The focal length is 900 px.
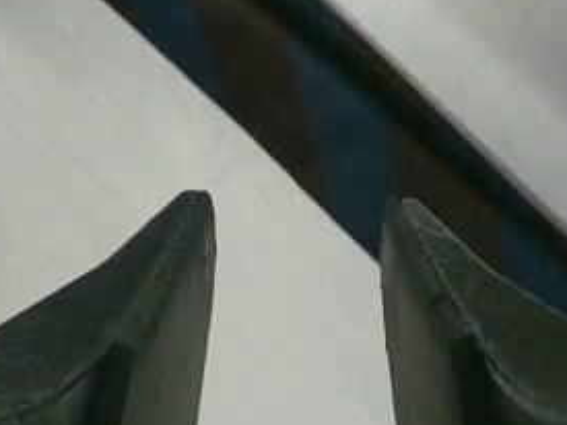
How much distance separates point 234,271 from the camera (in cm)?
26.2

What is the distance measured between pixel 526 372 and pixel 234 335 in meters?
0.201

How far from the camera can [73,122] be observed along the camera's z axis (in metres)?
0.259

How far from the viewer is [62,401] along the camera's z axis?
0.070m

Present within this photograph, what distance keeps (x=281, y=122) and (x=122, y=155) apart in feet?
0.205

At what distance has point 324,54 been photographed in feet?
0.674

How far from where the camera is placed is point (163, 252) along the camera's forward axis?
117 millimetres

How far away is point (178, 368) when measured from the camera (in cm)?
11.0

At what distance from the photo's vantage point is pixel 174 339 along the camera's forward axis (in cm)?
10.6

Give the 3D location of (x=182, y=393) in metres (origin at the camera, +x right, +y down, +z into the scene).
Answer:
(-0.012, 0.022, 0.114)

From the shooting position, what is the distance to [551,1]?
180 millimetres

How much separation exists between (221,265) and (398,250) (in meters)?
0.145

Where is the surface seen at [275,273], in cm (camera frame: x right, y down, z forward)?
(-0.2, 1.6, 25.5)

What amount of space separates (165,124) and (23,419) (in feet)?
0.626

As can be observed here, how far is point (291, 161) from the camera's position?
0.720 ft

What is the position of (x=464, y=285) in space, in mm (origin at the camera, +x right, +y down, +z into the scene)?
(21, 8, 103)
